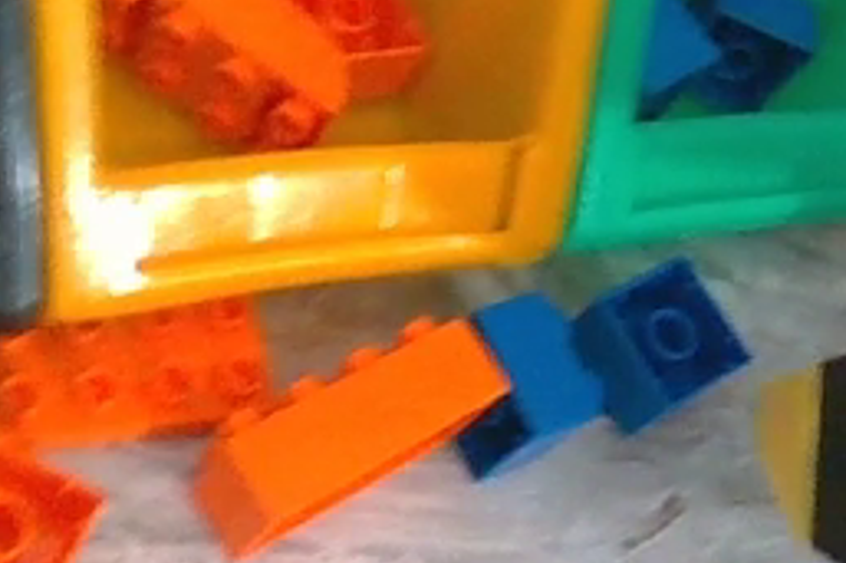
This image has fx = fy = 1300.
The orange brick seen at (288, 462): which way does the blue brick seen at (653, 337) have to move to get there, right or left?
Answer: left
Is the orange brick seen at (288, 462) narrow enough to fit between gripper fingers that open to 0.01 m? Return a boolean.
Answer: false
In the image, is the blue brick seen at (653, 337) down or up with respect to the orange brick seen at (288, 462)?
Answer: up
